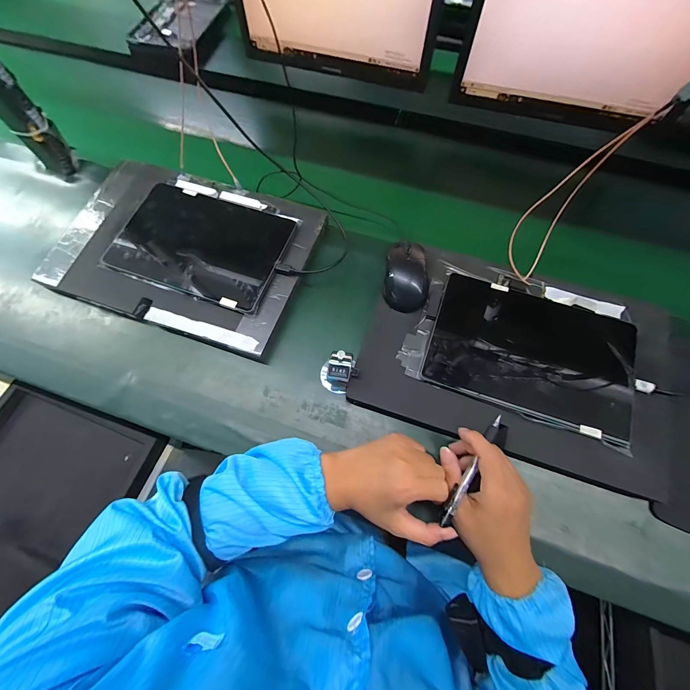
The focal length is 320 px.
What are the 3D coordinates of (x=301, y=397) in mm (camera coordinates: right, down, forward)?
(-60, 71, 436)

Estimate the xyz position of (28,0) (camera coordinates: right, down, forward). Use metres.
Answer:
(-0.961, -1.049, 0.968)

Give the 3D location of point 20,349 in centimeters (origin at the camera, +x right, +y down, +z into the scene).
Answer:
(-46.8, 0.6, 45.9)

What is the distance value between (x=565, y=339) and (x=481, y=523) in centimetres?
57.0

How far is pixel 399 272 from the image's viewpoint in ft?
1.476

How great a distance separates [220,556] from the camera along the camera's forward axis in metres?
0.344

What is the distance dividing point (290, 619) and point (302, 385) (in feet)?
0.828

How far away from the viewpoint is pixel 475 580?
36.6 cm

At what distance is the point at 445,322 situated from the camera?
3.084ft

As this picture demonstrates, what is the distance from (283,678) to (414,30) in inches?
33.07

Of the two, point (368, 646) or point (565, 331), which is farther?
point (565, 331)

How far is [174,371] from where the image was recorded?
0.448 meters

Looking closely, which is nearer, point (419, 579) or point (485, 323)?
point (419, 579)

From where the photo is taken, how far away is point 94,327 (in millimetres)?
474

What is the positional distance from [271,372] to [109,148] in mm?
715

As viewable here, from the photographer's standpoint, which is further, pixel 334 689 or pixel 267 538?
pixel 267 538

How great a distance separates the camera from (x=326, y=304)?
0.501 metres

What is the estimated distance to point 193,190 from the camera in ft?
1.694

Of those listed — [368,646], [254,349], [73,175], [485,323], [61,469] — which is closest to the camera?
[368,646]

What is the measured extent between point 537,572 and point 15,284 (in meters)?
0.811

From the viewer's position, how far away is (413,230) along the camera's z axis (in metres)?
0.809

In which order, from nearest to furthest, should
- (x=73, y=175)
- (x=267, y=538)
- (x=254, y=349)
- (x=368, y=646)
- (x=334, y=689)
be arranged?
(x=334, y=689) → (x=368, y=646) → (x=267, y=538) → (x=254, y=349) → (x=73, y=175)

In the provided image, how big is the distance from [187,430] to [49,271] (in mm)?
331
